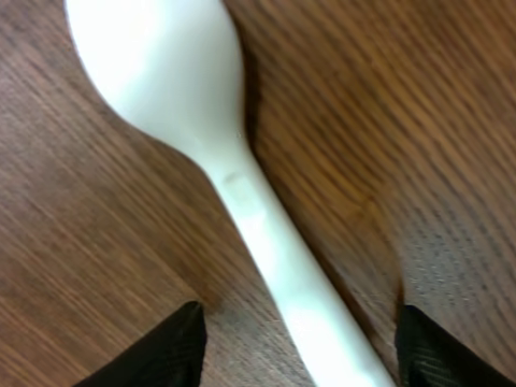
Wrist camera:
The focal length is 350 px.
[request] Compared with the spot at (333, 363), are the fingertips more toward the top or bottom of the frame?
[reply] Top
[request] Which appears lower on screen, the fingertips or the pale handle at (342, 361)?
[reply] The pale handle at (342, 361)
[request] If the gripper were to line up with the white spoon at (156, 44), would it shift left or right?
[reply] Left
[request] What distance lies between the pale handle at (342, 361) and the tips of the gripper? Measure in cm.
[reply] Approximately 1.8 centimeters
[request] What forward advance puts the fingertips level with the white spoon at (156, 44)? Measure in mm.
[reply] Approximately 10 millimeters
